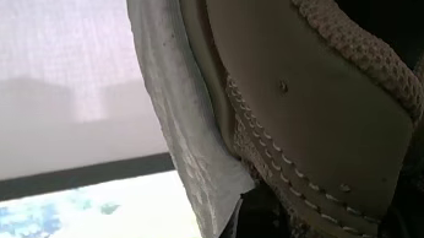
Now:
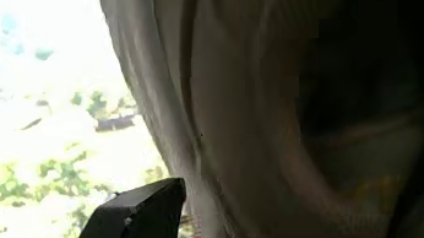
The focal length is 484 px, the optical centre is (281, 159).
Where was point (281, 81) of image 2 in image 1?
moved
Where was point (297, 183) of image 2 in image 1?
moved
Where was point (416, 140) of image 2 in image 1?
moved
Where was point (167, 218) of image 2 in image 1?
on the gripper
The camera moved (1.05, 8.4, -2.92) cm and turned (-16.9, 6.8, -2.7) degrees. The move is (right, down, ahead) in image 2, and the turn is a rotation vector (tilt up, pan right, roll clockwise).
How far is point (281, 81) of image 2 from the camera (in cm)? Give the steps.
In image 1: it moved, so can't triangulate
Depth ~ 7.6 cm
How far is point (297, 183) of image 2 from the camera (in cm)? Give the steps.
In image 1: it moved, so can't triangulate
Depth ~ 8.1 cm
